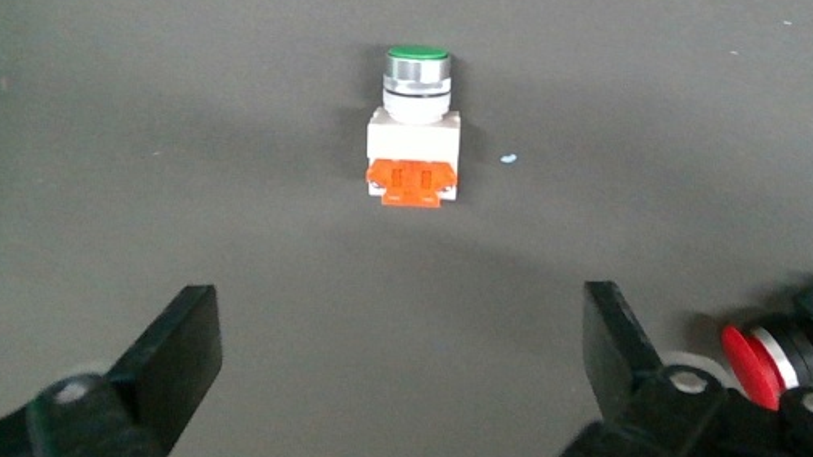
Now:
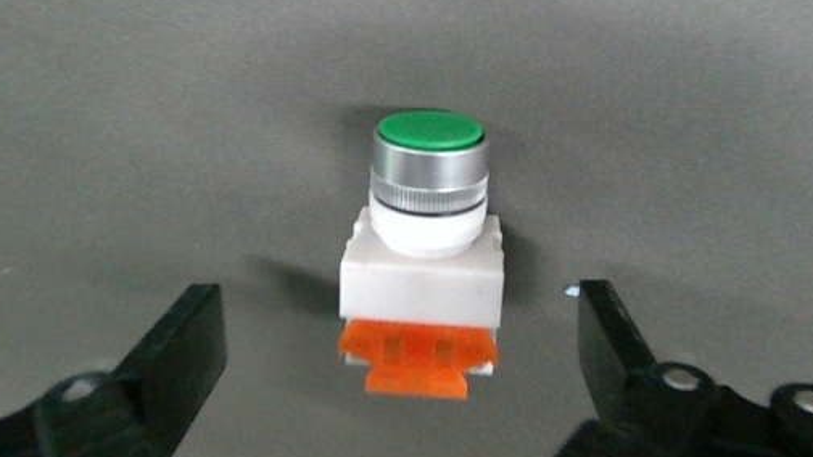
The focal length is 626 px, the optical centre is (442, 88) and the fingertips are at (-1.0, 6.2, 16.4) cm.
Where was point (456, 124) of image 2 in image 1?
[433, 49]
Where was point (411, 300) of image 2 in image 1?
[407, 145]
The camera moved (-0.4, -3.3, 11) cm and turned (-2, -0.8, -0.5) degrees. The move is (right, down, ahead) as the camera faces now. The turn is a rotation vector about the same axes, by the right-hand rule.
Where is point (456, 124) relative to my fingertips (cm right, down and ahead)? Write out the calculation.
Same point in image 1: (433, 49)
Lens distortion: small
Corrected for the turn = (433, 49) rotated by (2, 0.8, 0.5) degrees = (442, 27)
Disparity in y = 27 - 124 = -97 px
Pixels from centre = 27 - 88 = -61 px
Depth = (focal length · move down - pixels from centre · move ahead) / disparity = (626 · (-3.3) - (-61) · 11) / (-97) = (-2065.8 - (-671)) / (-97) = -1394.8 / (-97) = 14.4 cm
Right of the camera = (x - centre x) · depth / focal length = (456 - 442) · 14.4 / 626 = 0.3 cm
Down from the camera = (y - centre y) · depth / focal length = (124 - 88) · 14.4 / 626 = 0.8 cm
Offset = (right, down, depth) - fingertips = (0.3, 0.8, 14.4) - (-1.0, 6.2, 16.4) = (1.3, -5.4, -2.0) cm
Between the fingers? no
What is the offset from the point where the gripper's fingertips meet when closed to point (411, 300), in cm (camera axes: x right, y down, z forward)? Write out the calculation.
Same point in image 1: (407, 145)
Lens distortion: small
Corrected for the turn = (407, 145) rotated by (2, 0.8, 0.5) degrees = (415, 123)
Disparity in y = 123 - 300 = -177 px
Pixels from centre = 123 - 88 = 35 px
Depth = (focal length · move down - pixels from centre · move ahead) / disparity = (626 · (-3.3) - 35 · 11) / (-177) = (-2065.8 - 385) / (-177) = -2450.8 / (-177) = 13.8 cm
Right of the camera = (x - centre x) · depth / focal length = (411 - 442) · 13.8 / 626 = -0.7 cm
Down from the camera = (y - centre y) · depth / focal length = (300 - 88) · 13.8 / 626 = 4.7 cm
Offset = (right, down, depth) - fingertips = (-0.7, 4.7, 13.8) - (-1.0, 6.2, 16.4) = (0.3, -1.5, -2.6) cm
Between the fingers? maybe
